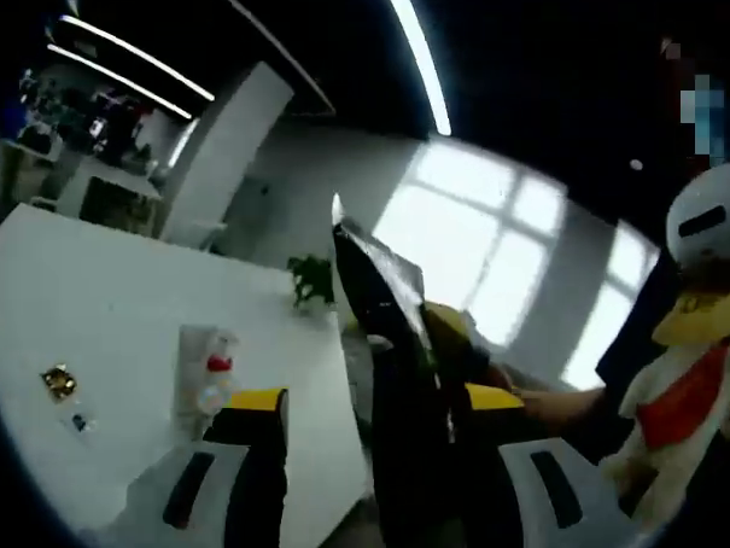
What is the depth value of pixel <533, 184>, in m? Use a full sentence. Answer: The camera is separated from pixel <533, 184> by 2.18 metres.
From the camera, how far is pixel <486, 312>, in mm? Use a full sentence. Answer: Pixel <486, 312> is at a depth of 2223 millimetres.
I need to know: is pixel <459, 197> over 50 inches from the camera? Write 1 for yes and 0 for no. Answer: 1
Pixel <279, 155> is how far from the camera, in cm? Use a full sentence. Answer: From where the picture was taken, pixel <279, 155> is about 333 centimetres away.
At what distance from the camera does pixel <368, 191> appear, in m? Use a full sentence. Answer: The distance from the camera to pixel <368, 191> is 2.80 metres.
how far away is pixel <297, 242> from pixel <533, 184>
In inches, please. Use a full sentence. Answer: In the real scene, pixel <533, 184> and pixel <297, 242> are separated by 110 inches, point to point.
